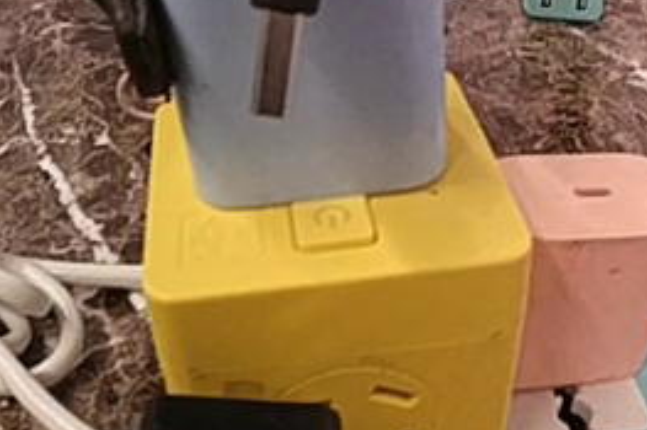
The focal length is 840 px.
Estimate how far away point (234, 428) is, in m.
0.100
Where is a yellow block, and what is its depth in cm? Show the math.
Position in the image: (375, 308)
Opposite edges: (151, 314), (528, 278)
Span in pixels = √((528 − 151)² + (314 − 278)²) = 379 px
Actual span ≈ 5.5 cm
Distance from the camera = focal length × actual span / span in pixels = 840 × 5.5 / 379 = 12.2 cm
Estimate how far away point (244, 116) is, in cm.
11.9
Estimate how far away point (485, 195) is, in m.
0.125
